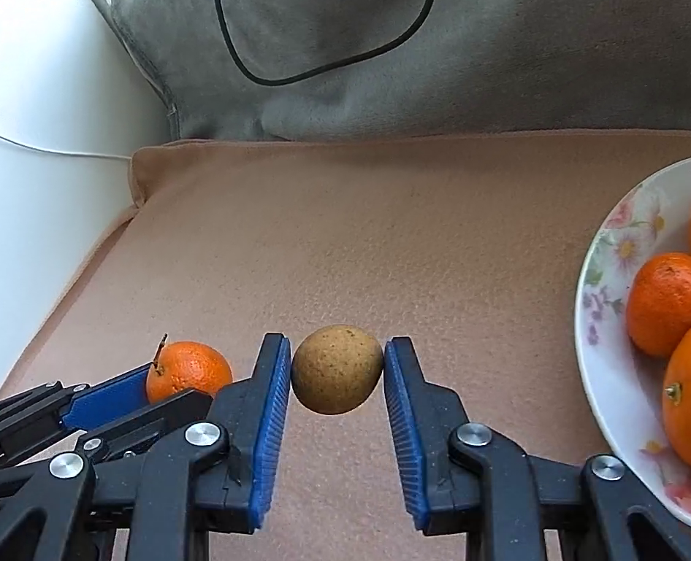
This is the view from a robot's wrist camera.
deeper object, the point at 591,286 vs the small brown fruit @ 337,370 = point at 591,286
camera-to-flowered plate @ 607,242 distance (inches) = 6.8
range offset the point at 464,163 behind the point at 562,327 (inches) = 3.3
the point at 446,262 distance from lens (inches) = 9.4
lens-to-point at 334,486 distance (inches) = 7.5
